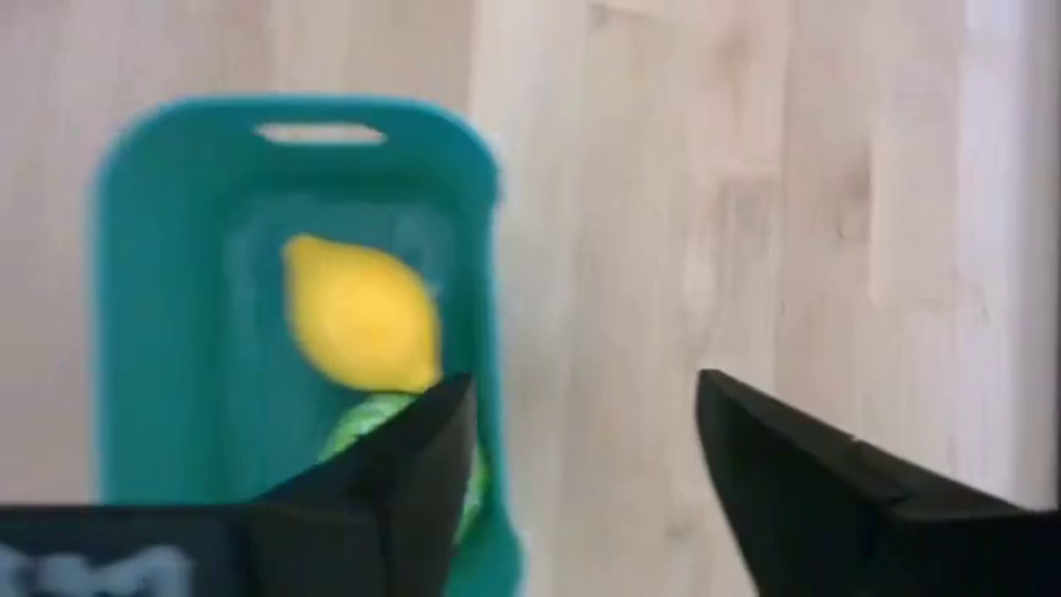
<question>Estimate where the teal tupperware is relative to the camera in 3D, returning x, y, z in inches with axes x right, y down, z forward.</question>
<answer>(-4.3, 1.5, 7.4)</answer>
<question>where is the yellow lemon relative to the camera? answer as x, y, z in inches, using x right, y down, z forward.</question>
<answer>(-2.0, 0.2, 6.4)</answer>
